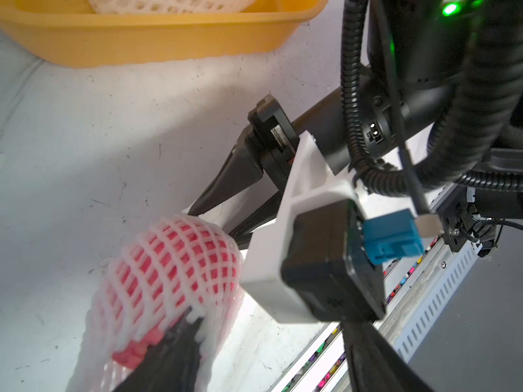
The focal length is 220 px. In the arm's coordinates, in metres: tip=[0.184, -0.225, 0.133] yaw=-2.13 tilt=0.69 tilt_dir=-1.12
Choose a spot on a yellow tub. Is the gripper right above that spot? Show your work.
Yellow tub: pixel (60, 30)
Spot straight below the gripper: (225, 264)
Error right in the picture: about -0.099 m
Error up in the picture: about 0.130 m
Picture right, in the arm's axes = (cos(yaw), sin(yaw)) = (cos(-2.13), sin(-2.13)) = (-0.531, -0.848)
Picture up, in the arm's axes = (-sin(yaw), cos(yaw)) = (0.848, -0.531)
Move = error right * picture right + error up * picture up = -0.099 * (-0.531, -0.848) + 0.130 * (0.848, -0.531) = (0.163, 0.015) m
Goal = tip + move = (0.184, -0.225) + (0.163, 0.015) = (0.347, -0.210) m
Length of the move = sqrt(0.163^2 + 0.015^2) = 0.164 m
Lined up (within 0.02 m)? 0.164 >= 0.02, so no
